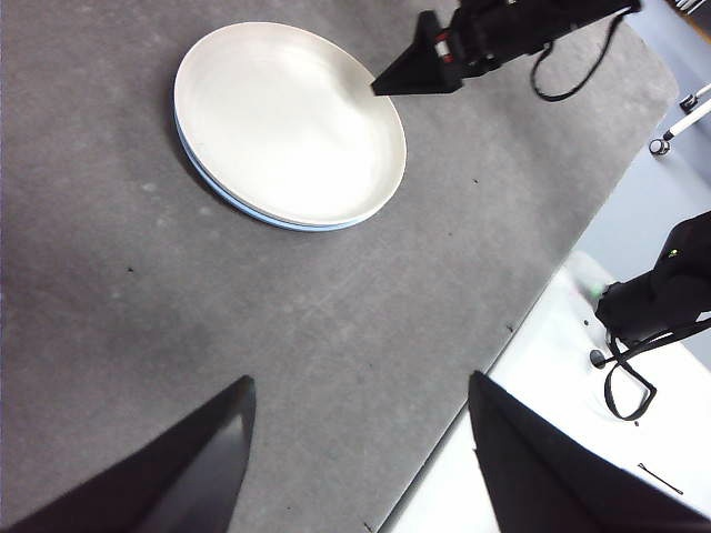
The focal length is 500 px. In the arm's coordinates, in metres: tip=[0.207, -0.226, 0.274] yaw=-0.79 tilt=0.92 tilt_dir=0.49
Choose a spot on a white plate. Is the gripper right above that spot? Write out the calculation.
White plate: at (289, 122)
Spot straight below the gripper: (231, 488)
Error right in the picture ≈ 0.013 m
Error up in the picture ≈ 0.304 m
Picture right, in the arm's axes = (cos(yaw), sin(yaw)) = (cos(-0.79), sin(-0.79)) = (0.704, -0.710)
Picture up, in the arm's axes = (-sin(yaw), cos(yaw)) = (0.710, 0.704)
Move = error right · picture right + error up · picture up = 0.013 · (0.704, -0.710) + 0.304 · (0.710, 0.704) = (0.225, 0.205) m
Target = tip + move = (0.207, -0.226) + (0.225, 0.205) = (0.432, -0.021) m
Distance to move = √(0.225² + 0.205²) = 0.304 m
Lined up (within 0.02 m)? 0.304 ≥ 0.02, so no
